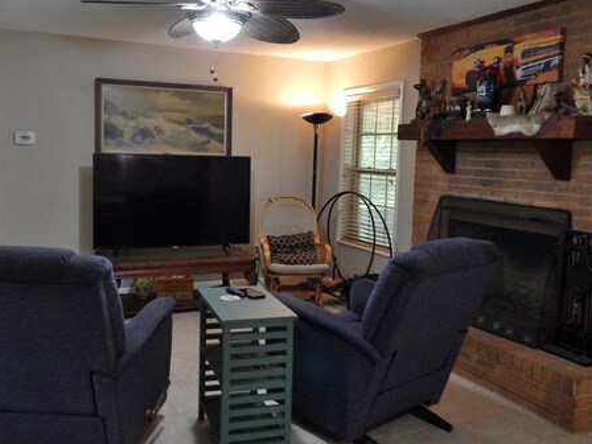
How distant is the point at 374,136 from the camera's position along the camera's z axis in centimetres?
515

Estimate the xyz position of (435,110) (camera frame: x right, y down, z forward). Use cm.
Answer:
(105, -85, 417)

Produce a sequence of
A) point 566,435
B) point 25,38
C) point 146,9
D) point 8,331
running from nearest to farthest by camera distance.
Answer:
point 8,331 → point 566,435 → point 146,9 → point 25,38

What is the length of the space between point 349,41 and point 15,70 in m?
2.82

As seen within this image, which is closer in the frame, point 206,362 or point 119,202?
point 206,362

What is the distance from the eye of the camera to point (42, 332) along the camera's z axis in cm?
189

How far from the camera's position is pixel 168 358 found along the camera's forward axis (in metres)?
2.77

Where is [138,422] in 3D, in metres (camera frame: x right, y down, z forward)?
(-0.68, 0.86, 2.31)

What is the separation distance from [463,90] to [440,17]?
55 centimetres

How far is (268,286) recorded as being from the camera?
4865mm

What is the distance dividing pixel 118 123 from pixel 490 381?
3578 millimetres

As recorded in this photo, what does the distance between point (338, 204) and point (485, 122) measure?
2206 mm

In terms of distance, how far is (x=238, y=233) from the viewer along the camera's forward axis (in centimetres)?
500

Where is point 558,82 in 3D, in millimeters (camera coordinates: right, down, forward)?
(1588, -852, 3408)

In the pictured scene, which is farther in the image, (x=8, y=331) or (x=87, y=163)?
(x=87, y=163)

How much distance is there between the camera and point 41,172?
447cm

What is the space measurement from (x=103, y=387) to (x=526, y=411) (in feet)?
7.73

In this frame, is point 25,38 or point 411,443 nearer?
point 411,443

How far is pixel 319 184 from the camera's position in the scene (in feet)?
19.1

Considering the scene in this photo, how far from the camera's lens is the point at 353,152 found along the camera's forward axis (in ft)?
17.8

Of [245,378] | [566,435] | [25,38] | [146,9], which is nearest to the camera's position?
[245,378]

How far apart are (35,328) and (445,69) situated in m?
3.49

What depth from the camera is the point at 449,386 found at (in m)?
3.46
